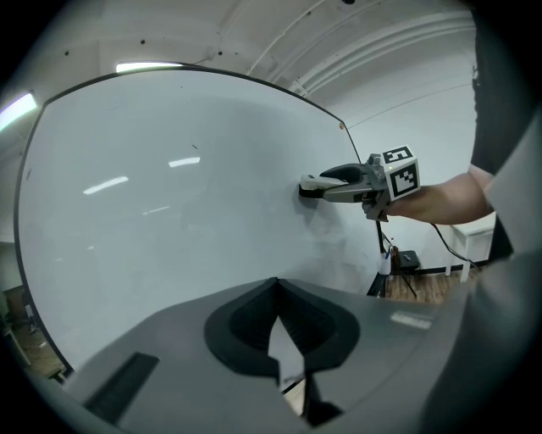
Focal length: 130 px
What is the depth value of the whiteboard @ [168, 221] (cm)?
15.0 cm
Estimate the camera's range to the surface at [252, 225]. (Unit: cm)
21.9 cm
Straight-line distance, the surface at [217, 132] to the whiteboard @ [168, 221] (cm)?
17.8 cm
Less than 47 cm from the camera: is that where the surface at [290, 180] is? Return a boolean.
True
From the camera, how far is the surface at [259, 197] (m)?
0.234 m
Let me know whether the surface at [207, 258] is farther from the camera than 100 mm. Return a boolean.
True
